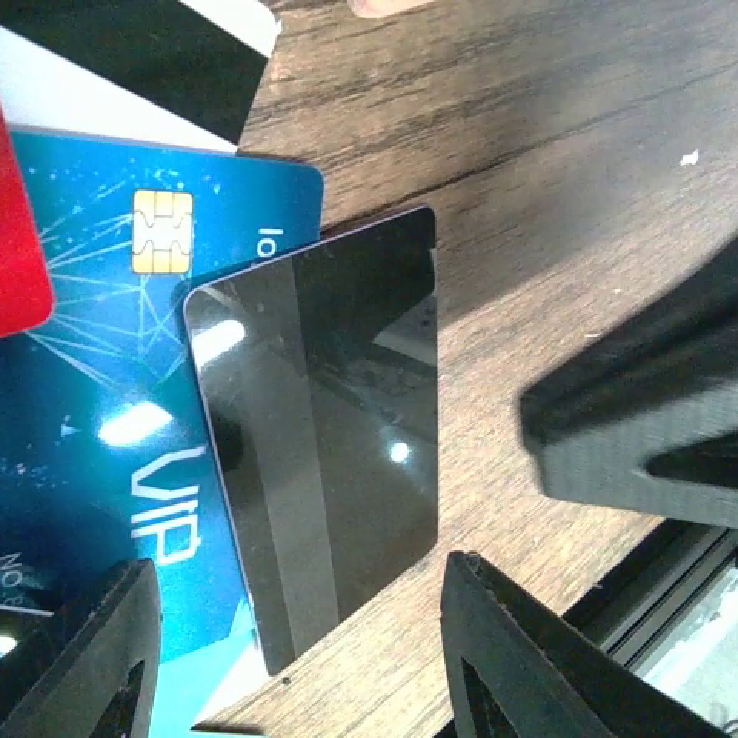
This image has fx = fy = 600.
- I need the offset from my fingertips to the black card at (323, 462) along my own left/right, up/down and forward/back axes.
- right 4 millimetres, up 8 millimetres, forward 25 millimetres
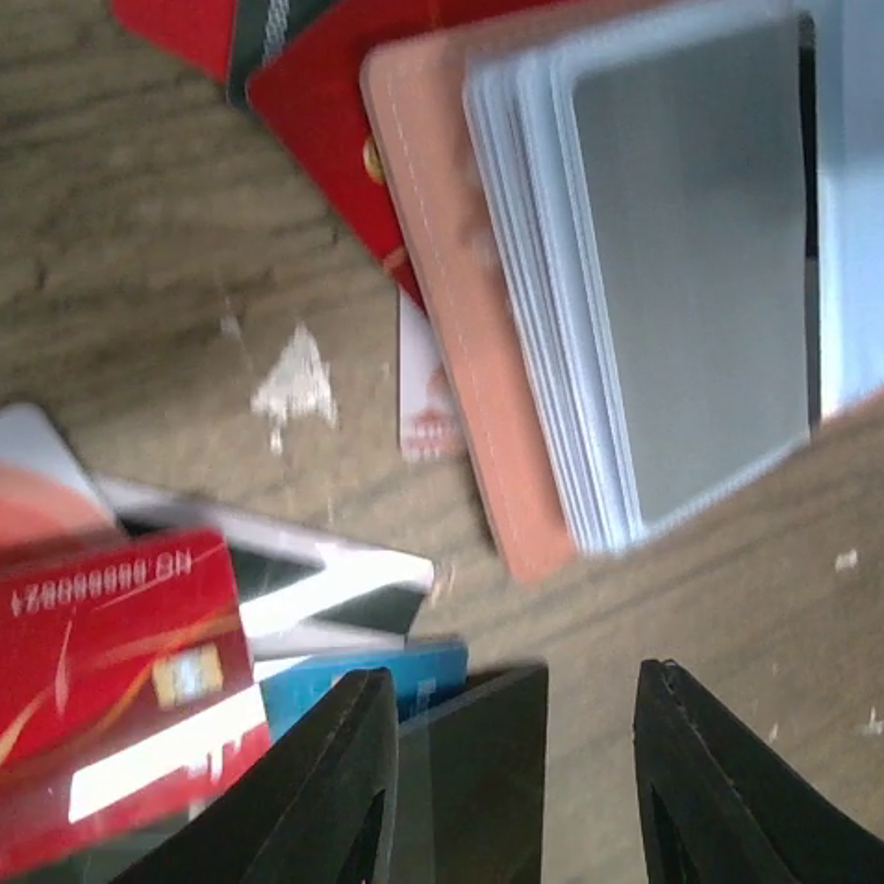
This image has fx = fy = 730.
- I need the offset from my fingertips to the grey card at (701, 273) along my own left/right, up/down and forward/back axes.
- right 34 millimetres, up 44 millimetres, forward 64 millimetres
